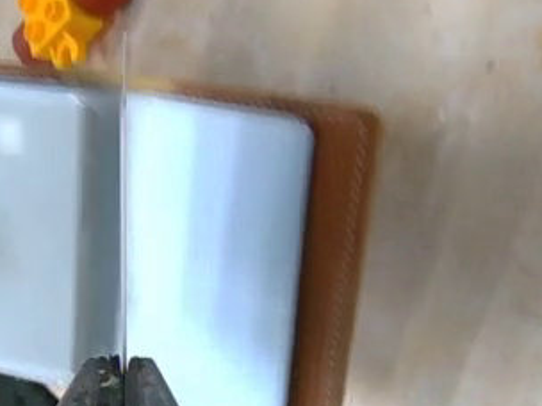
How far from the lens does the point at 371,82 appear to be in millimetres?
266

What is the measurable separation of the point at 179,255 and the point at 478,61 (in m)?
0.107

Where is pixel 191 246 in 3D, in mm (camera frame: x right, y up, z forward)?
(-22, -12, 206)

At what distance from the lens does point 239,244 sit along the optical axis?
198 mm

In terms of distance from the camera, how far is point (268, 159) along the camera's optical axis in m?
0.191

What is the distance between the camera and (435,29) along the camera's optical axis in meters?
0.253

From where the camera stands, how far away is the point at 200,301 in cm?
20.7

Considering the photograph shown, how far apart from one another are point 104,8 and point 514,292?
210 mm

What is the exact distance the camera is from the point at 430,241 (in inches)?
9.79

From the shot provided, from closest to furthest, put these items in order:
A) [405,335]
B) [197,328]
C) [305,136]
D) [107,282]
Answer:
[305,136], [197,328], [107,282], [405,335]

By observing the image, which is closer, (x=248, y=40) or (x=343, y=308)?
(x=343, y=308)

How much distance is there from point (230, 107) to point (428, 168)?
0.268ft

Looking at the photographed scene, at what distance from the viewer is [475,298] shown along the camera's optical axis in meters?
0.239

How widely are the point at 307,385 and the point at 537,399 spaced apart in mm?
69

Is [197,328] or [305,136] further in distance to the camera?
[197,328]

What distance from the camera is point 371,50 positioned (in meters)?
0.267

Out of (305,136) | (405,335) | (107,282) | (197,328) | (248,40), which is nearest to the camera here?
(305,136)

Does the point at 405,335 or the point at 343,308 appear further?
the point at 405,335

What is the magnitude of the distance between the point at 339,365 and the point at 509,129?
0.286 feet

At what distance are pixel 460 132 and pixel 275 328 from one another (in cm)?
8.9

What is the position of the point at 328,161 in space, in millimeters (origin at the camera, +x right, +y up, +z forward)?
(13, 10, 188)

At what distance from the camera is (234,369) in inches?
8.12

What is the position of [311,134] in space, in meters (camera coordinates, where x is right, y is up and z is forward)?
(0.009, 0.016, 0.187)
